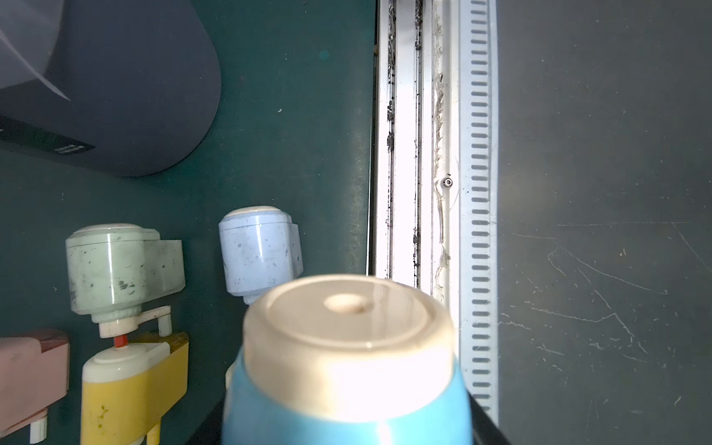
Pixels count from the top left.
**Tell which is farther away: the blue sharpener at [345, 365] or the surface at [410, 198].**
surface at [410, 198]

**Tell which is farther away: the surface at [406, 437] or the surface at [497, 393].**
surface at [497, 393]

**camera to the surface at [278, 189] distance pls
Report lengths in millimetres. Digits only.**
303

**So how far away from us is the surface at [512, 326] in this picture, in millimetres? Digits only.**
298

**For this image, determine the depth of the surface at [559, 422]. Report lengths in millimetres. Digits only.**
293

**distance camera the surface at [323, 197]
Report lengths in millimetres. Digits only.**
304

